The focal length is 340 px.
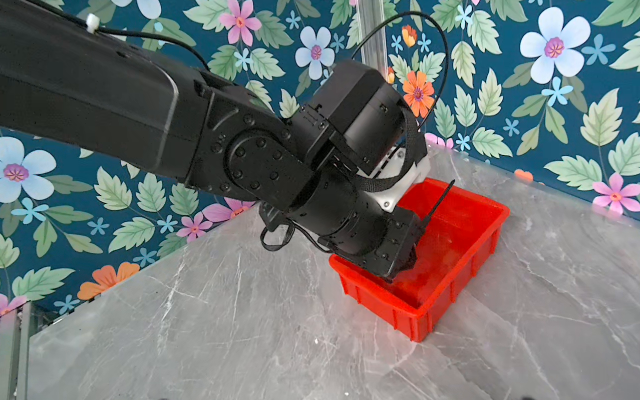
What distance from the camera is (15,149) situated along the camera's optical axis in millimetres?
492

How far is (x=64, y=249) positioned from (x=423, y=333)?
582mm

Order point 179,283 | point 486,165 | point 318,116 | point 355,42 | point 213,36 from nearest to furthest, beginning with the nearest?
point 318,116, point 179,283, point 213,36, point 486,165, point 355,42

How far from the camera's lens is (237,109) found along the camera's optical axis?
0.207 meters

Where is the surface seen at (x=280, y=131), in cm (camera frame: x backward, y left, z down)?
(-23.0, 2.6, -4.2)

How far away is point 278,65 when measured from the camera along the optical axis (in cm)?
65.4

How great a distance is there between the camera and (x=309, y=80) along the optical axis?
70.2cm

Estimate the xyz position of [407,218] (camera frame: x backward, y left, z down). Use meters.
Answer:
(-0.321, -0.085, 0.017)

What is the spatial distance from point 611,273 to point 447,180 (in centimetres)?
25.6

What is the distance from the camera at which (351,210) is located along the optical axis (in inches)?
11.15

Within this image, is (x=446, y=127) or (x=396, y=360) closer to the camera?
(x=396, y=360)

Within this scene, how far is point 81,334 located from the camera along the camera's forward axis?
478mm

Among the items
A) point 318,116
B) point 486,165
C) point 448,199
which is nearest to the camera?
point 318,116

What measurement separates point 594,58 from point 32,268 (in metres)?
0.873

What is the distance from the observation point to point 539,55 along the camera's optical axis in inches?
19.42

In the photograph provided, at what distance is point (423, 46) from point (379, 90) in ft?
1.554

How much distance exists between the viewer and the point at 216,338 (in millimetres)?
429

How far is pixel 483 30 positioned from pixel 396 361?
48.8cm

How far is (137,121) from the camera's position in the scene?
0.183m

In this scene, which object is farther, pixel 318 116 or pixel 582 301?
pixel 582 301

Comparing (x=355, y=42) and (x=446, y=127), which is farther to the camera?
(x=355, y=42)

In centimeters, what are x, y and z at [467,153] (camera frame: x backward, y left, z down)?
(-65.9, -28.9, -8.3)

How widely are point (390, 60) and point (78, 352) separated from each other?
73.4cm
